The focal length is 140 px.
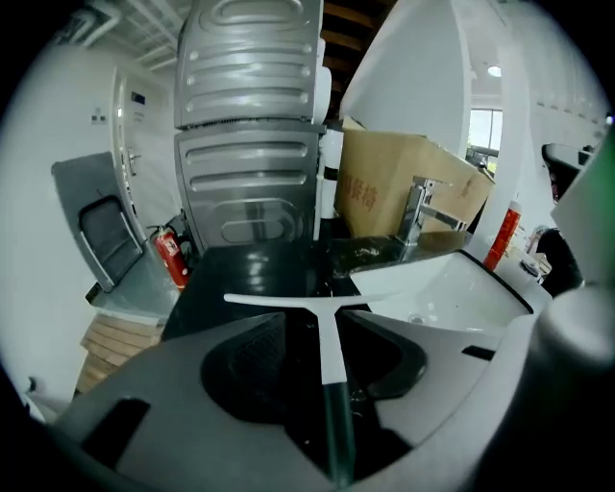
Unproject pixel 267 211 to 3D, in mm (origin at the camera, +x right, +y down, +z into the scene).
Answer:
(-157, -122, 531)

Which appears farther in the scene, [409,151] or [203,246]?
[203,246]

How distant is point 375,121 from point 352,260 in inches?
61.87

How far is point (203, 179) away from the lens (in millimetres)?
412

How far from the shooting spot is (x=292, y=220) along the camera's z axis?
57.3cm

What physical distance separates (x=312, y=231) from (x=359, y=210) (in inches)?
8.60

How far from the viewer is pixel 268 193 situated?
0.497 m

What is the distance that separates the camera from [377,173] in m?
0.446

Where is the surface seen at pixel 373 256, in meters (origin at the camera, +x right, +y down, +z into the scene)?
(0.139, 0.026, 0.299)

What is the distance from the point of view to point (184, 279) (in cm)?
79.1

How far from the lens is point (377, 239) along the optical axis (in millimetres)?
348

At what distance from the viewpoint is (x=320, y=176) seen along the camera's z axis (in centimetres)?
52.0

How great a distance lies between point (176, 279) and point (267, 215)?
83.5 centimetres

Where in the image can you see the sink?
(384,278)

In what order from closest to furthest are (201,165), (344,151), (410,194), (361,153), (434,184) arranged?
1. (434,184)
2. (410,194)
3. (201,165)
4. (361,153)
5. (344,151)

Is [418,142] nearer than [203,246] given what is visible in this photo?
Yes

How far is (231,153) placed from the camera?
1.297 feet

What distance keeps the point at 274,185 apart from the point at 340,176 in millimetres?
405
